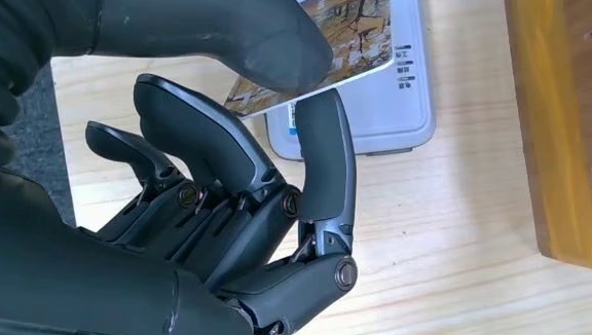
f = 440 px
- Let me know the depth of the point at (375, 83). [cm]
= 22.3
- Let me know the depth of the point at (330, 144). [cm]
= 13.7
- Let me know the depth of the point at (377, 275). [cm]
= 24.5
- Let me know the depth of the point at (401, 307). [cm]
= 24.3
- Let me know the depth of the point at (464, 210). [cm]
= 24.6
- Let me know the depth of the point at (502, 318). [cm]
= 23.9
